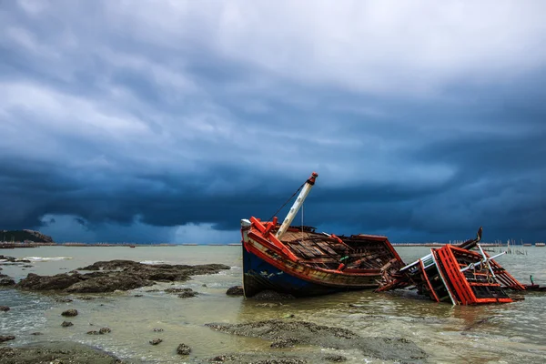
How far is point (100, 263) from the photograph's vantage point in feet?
134

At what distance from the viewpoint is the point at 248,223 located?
1870cm

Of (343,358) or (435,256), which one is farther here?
(435,256)

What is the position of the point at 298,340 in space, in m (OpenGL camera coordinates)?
(0.75, -4.74, -10.56)

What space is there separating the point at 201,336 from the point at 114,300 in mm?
9176

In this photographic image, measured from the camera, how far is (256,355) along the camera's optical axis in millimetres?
9383

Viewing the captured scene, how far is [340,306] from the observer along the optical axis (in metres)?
17.2

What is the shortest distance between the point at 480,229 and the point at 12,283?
2968cm

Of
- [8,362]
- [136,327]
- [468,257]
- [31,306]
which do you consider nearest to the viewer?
[8,362]

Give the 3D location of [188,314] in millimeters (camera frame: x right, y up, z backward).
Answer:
(-3653, -5746, -15367)

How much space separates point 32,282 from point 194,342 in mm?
16991

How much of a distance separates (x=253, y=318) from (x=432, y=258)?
10.7 metres

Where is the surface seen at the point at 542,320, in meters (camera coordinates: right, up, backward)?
(11.07, -5.69, -14.53)

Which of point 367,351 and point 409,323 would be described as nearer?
point 367,351

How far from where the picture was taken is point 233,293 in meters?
21.1

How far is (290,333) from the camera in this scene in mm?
11211

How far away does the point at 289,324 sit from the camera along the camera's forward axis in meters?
12.1

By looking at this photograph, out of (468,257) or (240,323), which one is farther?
(468,257)

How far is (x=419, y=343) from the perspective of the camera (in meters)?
10.9

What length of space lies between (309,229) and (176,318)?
46.8 feet

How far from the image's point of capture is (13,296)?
754 inches

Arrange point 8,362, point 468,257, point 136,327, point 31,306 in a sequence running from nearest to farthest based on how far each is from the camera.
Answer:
point 8,362 < point 136,327 < point 31,306 < point 468,257

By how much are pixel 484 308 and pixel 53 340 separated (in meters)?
17.8
